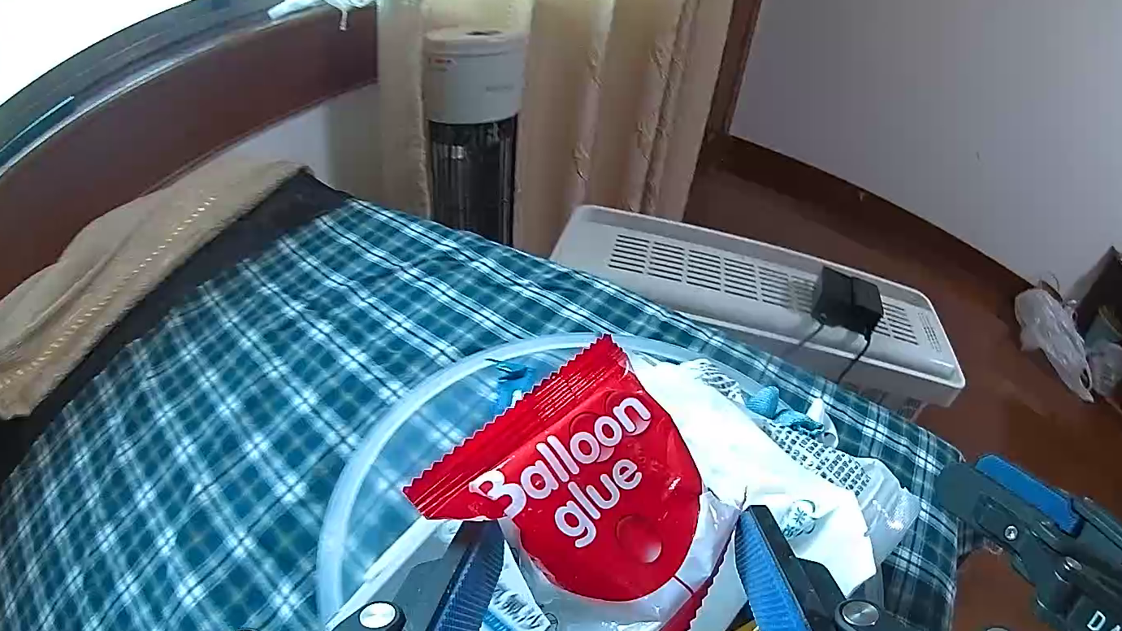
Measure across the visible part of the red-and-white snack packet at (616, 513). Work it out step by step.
True span ≈ 4.8 cm
Endpoints: (530, 588), (688, 451)
Span in pixels = √((688 - 530)² + (588 - 451)²) = 209 px
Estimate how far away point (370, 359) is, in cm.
26.2
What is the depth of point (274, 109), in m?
0.377
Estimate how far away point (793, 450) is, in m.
0.167
